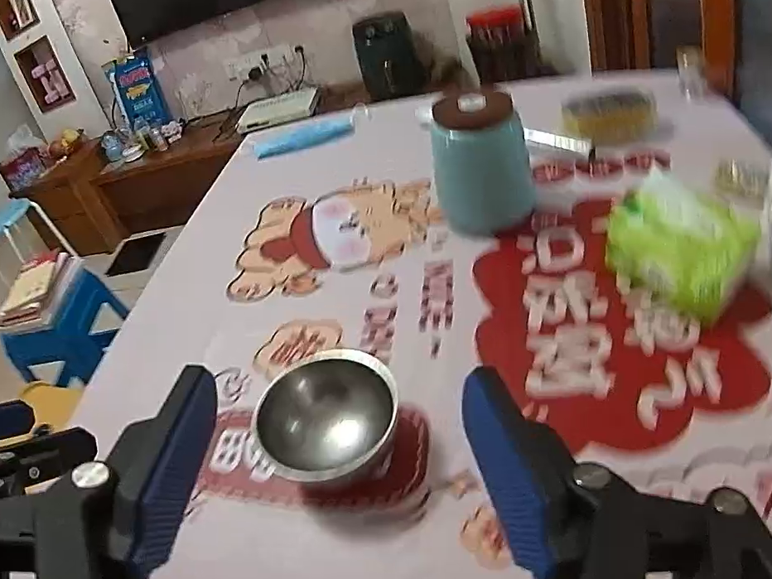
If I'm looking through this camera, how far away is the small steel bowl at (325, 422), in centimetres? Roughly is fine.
37
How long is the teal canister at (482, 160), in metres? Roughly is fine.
0.15
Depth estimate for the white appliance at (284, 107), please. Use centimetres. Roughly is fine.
203
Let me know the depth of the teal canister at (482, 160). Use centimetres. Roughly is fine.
48
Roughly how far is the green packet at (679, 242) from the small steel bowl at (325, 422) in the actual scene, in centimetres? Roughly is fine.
33
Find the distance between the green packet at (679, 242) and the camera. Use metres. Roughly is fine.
0.36
